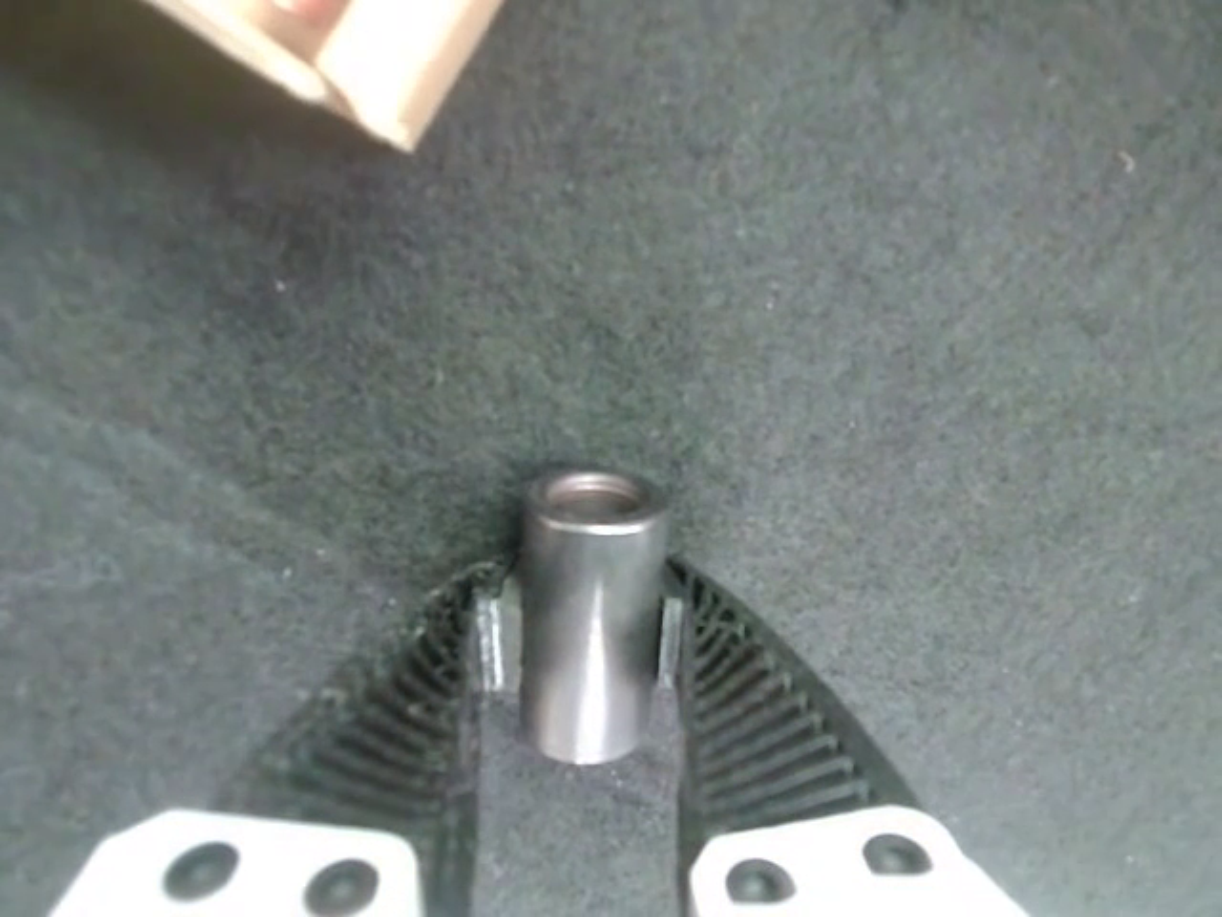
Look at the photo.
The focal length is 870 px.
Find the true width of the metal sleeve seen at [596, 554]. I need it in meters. About 0.018 m.
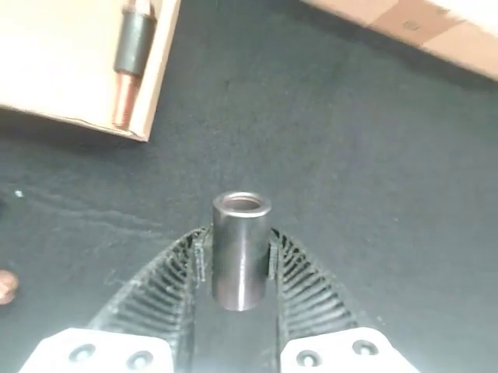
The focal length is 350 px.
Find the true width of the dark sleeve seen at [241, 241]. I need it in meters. About 0.019 m.
